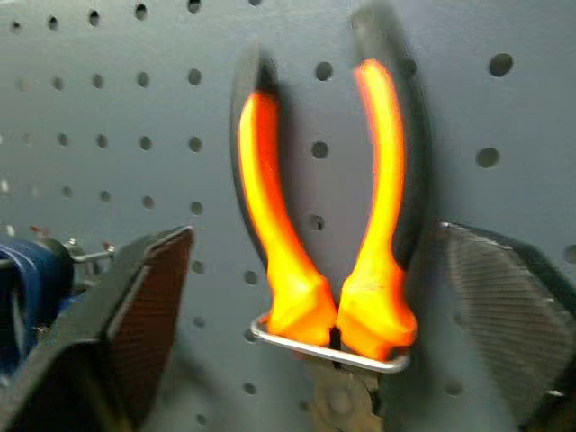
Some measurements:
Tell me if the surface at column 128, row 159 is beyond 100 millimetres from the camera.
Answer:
yes
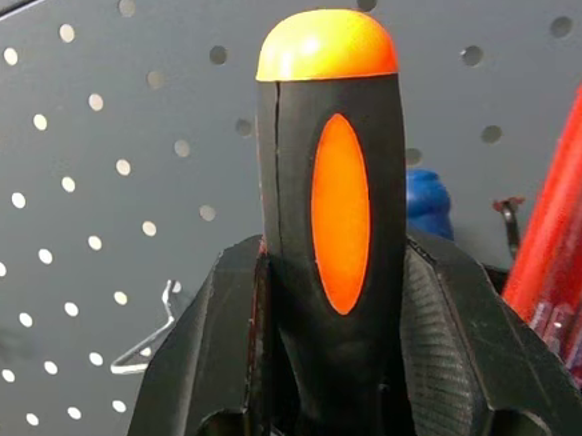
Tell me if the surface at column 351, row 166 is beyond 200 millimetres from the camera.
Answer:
no
